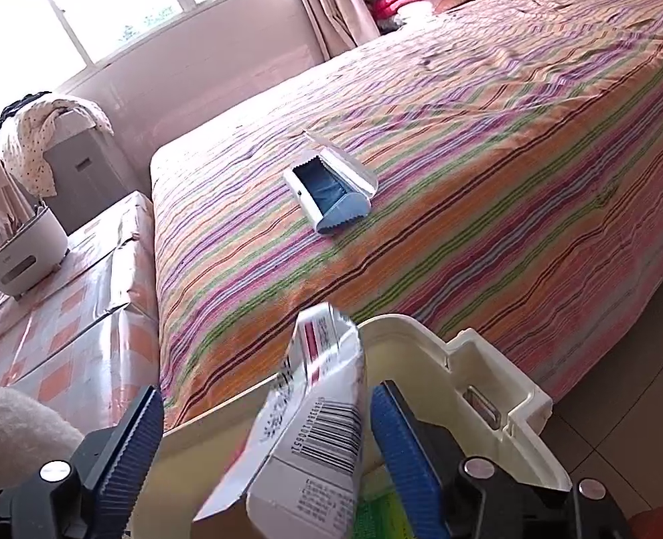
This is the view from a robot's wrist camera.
What depth does the camera see the spot at pixel (257, 521) at, in mm? Roughly is fine. Answer: 85
please estimate depth for the spot at pixel (96, 100)
Report lengths in mm. Roughly is fine. Answer: 2190
What's the distance to the spot at pixel (328, 538) from the camera position, in mm? Roughly is fine. Answer: 88
The spot at pixel (189, 368) vs the spot at pixel (290, 145): is the first one nearer the camera? Answer: Yes
Roughly how much farther back than the spot at pixel (520, 256) is the spot at pixel (432, 113), in mm? Roughly is fine. Answer: 136
